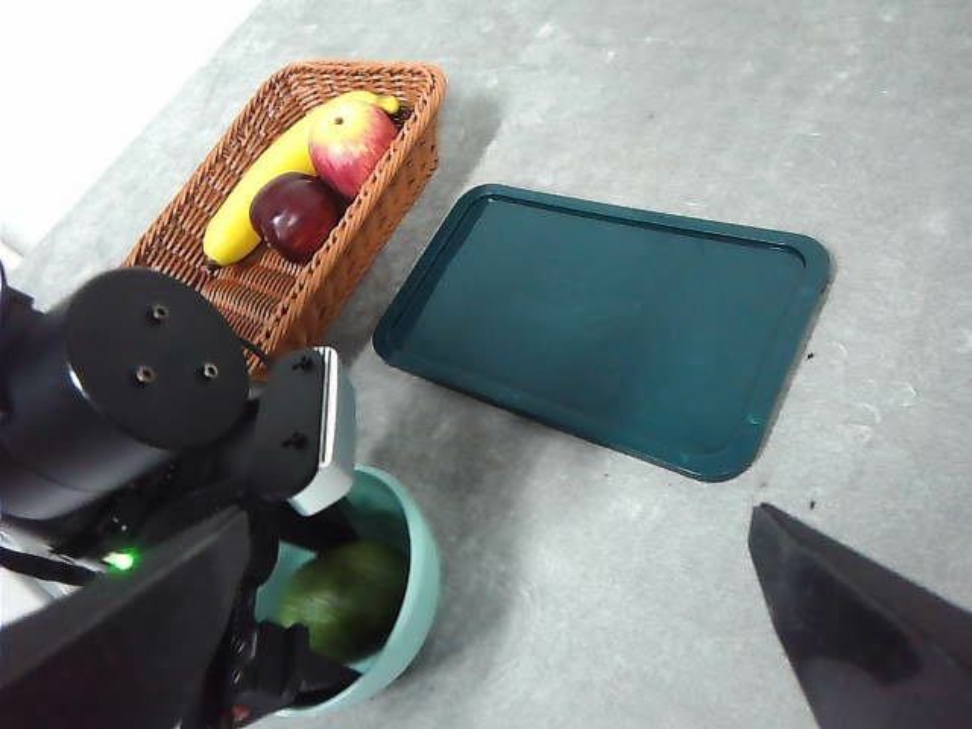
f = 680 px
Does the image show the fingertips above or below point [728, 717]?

The fingertips appear above point [728, 717] in the image.

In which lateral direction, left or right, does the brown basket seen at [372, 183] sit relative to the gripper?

Left, no doubt.

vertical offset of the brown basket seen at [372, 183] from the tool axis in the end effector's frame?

Jog 1.6 centimetres up.

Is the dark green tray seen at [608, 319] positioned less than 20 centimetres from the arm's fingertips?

nope

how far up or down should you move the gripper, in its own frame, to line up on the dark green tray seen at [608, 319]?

Shift 5.8 centimetres down.

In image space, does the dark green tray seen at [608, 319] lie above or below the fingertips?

The dark green tray seen at [608, 319] appears above the fingertips in the image.

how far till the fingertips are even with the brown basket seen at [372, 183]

That'd be 38.9 centimetres.

